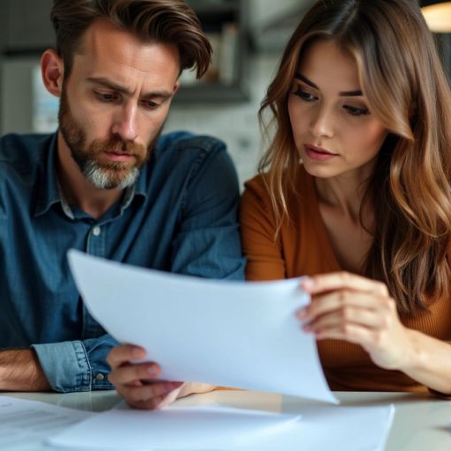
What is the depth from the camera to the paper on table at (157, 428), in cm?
88.8
